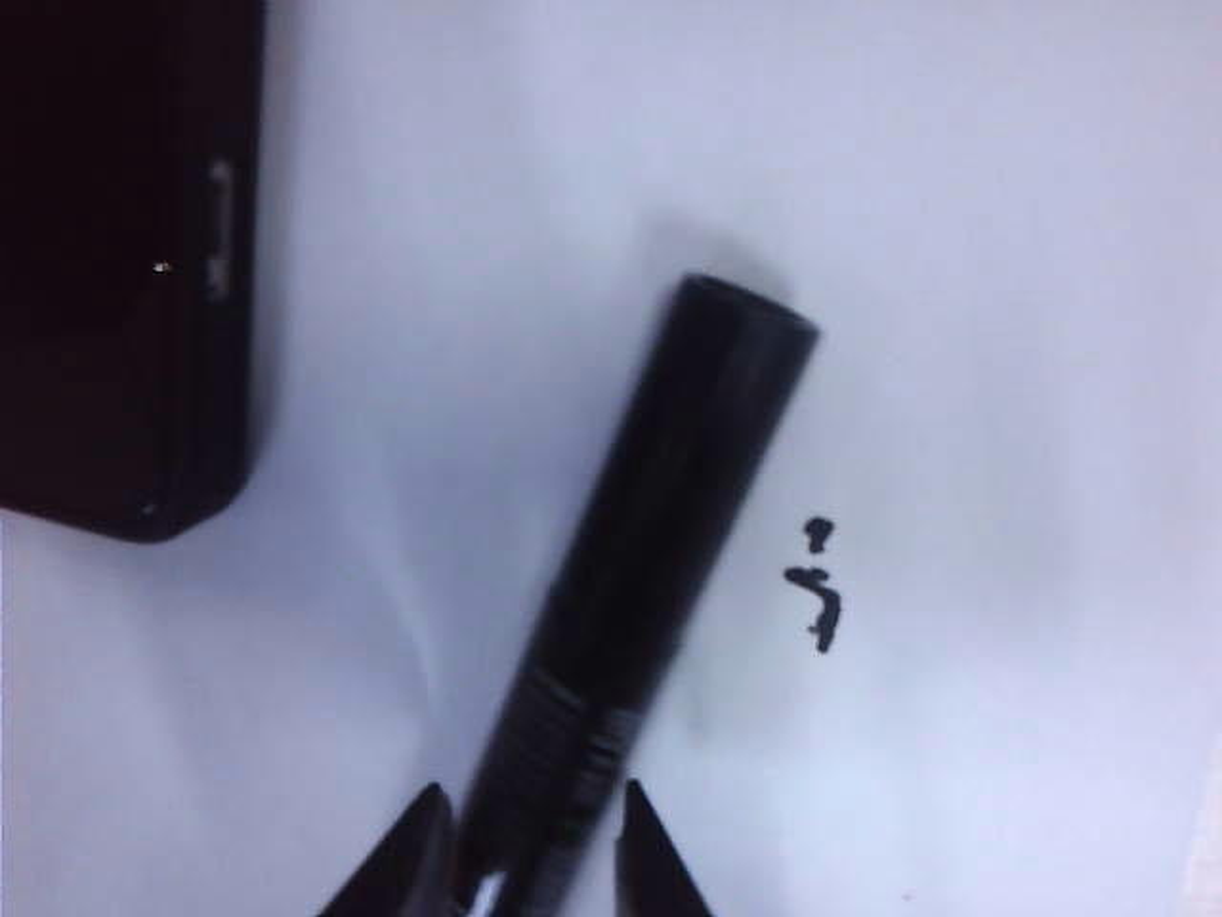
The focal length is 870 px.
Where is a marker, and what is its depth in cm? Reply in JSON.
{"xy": [642, 593], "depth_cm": 9.7}
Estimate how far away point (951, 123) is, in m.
0.09
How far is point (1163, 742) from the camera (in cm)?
9.8
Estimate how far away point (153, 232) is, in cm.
9.5
